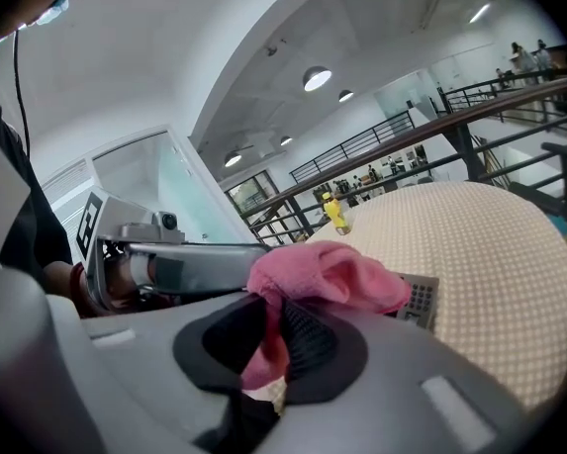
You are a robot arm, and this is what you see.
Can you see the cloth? Yes
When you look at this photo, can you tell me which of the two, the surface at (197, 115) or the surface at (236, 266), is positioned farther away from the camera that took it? The surface at (197, 115)
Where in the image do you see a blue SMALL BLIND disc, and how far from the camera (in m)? No blue SMALL BLIND disc in this image
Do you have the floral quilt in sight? No
